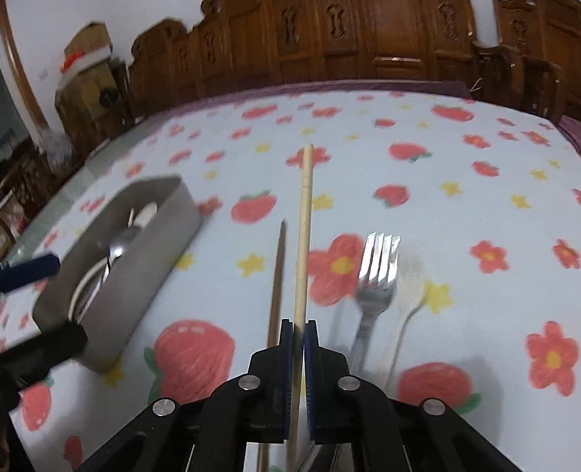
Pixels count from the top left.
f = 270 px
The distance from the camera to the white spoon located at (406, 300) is 172 mm.
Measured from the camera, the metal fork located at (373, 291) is 182 mm away.
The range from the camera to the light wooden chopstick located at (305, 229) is 138 mm.
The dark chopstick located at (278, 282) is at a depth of 209 mm.
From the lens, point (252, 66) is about 1194 mm away.
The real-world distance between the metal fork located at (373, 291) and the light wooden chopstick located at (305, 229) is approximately 79 mm.
